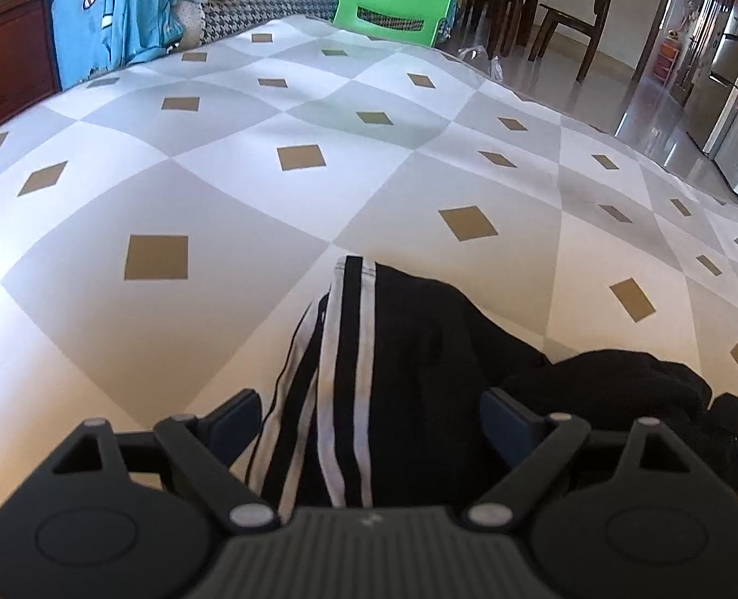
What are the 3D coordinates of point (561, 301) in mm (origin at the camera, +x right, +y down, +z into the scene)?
(153, 1, 296)

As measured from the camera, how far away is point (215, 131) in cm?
37.2

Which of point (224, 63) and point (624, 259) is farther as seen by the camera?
point (224, 63)

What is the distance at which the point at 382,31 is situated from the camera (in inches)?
30.08

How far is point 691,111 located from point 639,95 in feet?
1.629

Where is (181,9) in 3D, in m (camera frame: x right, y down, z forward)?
(-0.326, -0.506, 0.513)

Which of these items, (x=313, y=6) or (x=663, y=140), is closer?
(x=313, y=6)

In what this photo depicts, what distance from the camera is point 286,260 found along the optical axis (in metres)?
0.278

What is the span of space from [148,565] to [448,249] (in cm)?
29.8

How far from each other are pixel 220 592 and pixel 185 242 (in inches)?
10.12

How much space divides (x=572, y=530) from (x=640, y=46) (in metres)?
4.852

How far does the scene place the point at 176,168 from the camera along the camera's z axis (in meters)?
0.310

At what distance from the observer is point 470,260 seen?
31.0 centimetres

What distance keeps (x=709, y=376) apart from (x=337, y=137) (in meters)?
0.446

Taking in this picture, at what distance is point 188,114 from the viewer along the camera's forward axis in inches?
14.79

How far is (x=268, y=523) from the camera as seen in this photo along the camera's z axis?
0.188 feet

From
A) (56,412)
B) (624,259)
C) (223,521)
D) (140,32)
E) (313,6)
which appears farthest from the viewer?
(313,6)

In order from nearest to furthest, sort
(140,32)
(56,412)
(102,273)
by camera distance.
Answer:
(56,412) → (102,273) → (140,32)

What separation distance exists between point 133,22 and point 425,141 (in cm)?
49.7

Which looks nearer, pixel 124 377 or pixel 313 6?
pixel 124 377

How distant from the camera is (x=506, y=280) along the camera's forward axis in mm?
301

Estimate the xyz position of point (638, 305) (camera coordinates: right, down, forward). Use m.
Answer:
(0.244, 0.005, 0.308)

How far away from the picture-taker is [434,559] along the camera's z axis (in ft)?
0.160
